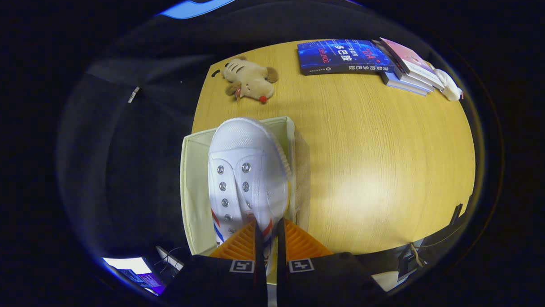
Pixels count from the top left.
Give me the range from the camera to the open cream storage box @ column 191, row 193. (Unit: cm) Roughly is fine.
25 centimetres.
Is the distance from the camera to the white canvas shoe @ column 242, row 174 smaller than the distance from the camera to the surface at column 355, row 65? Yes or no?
Yes.
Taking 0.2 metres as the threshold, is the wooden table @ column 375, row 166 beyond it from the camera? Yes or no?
Yes.
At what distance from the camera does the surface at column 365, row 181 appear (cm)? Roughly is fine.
27 centimetres.
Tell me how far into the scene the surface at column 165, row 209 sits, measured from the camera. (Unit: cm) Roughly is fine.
65 centimetres.
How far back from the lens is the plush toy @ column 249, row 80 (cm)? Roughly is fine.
35 centimetres.
